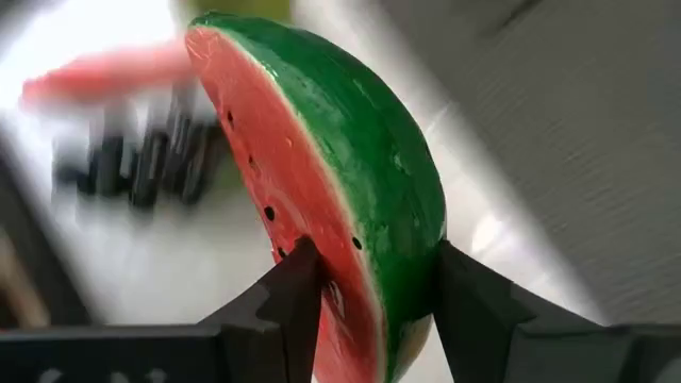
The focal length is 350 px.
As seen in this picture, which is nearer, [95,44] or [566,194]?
[566,194]

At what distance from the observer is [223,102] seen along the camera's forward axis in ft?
0.36

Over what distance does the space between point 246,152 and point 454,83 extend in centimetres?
17.1

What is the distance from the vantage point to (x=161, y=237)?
243 millimetres

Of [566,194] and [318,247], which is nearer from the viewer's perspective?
[318,247]

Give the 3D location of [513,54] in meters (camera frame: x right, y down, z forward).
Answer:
(0.115, -0.094, 0.231)

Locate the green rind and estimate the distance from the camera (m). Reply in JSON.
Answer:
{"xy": [419, 239], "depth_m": 0.083}

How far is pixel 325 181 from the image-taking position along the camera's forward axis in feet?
0.25

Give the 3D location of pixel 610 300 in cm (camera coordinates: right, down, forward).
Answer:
(16.2, 6.4, 20.6)

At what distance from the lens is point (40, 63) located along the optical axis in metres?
0.27

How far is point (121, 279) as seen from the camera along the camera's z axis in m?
0.24

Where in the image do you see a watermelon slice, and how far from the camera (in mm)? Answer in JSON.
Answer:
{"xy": [341, 192], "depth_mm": 75}

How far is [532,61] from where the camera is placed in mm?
229

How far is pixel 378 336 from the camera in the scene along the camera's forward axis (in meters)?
0.08

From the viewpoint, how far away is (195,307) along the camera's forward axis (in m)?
0.23

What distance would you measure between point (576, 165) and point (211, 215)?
24.4 cm

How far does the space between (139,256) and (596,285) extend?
30.1cm

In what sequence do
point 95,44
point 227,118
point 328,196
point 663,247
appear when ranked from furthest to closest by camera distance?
point 95,44 > point 663,247 > point 227,118 > point 328,196

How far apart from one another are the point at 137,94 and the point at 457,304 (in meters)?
0.27
